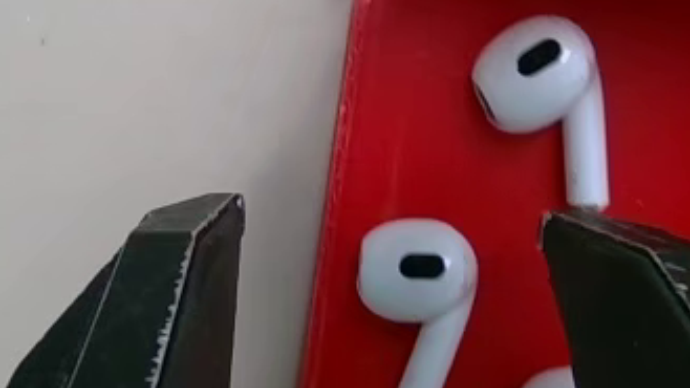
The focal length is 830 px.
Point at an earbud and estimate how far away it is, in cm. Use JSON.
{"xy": [535, 76], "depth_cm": 11.5}
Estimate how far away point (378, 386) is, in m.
0.133
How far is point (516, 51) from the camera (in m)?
0.117
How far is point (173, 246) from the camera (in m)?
0.080
